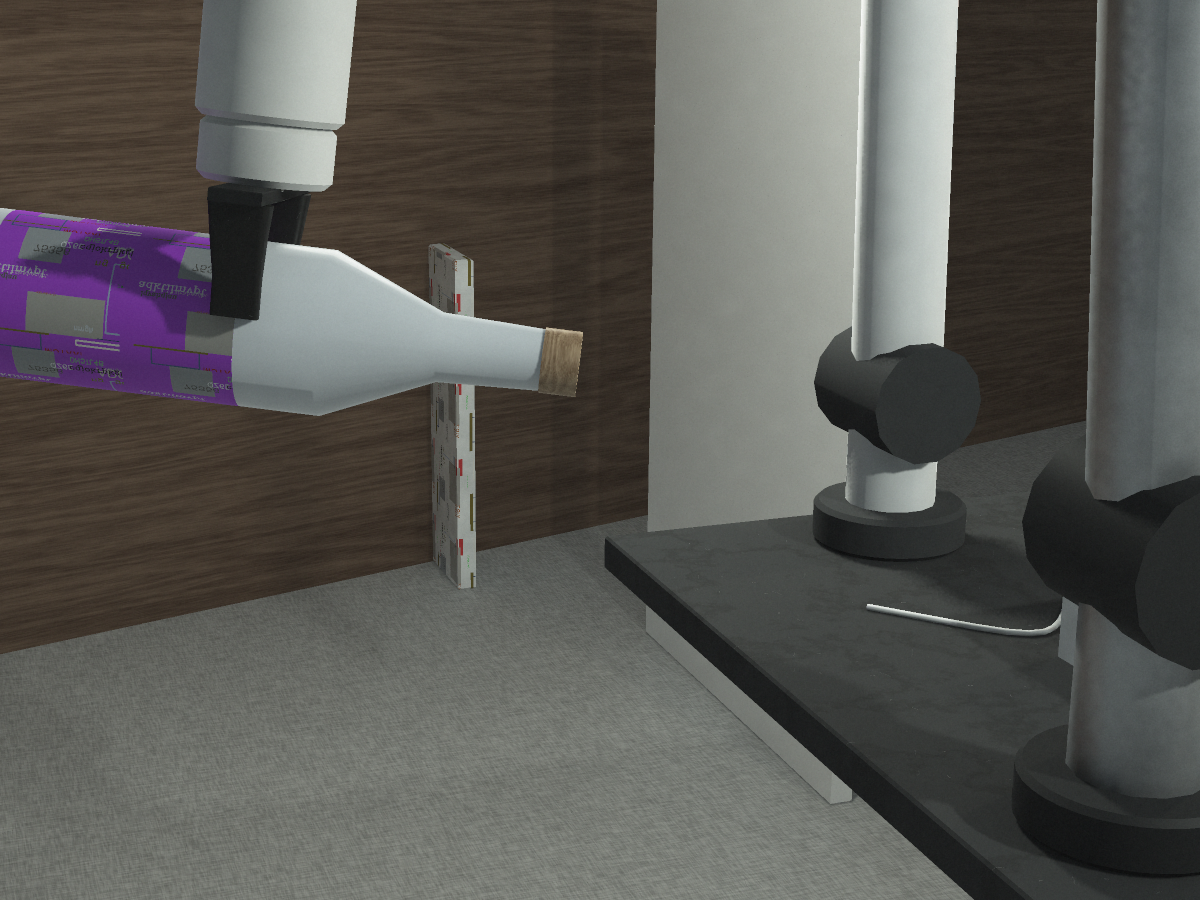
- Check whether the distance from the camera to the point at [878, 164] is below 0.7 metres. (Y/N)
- N.
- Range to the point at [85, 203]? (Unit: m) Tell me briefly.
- The point at [85, 203] sits 3.63 metres from the camera.
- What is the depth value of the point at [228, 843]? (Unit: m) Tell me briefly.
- The distance from the camera to the point at [228, 843] is 2.98 metres.
